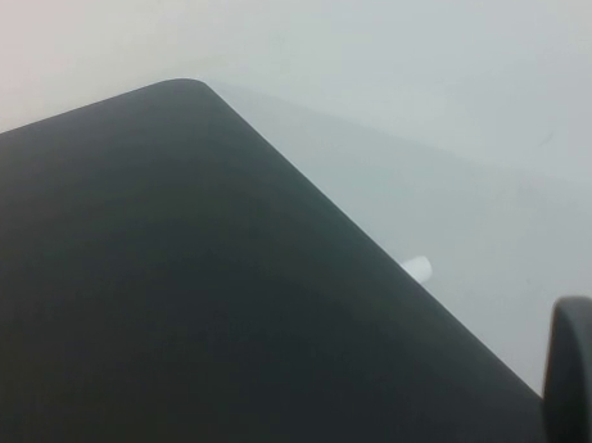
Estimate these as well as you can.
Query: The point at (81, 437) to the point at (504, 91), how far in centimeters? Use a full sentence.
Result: Measured in 3D, the distance from the point at (81, 437) to the point at (504, 91) is 51.2 cm.
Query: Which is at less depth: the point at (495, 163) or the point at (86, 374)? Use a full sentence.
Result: Of the two, the point at (495, 163) and the point at (86, 374), the one nearest the camera is the point at (86, 374).
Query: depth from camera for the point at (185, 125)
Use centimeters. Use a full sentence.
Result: From the viewpoint of this photo, the point at (185, 125) is 55.0 cm away.
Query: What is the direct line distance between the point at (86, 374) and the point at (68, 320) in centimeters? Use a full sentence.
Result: The estimated distance from the point at (68, 320) to the point at (86, 374) is 4.2 cm.
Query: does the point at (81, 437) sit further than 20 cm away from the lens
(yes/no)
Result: yes
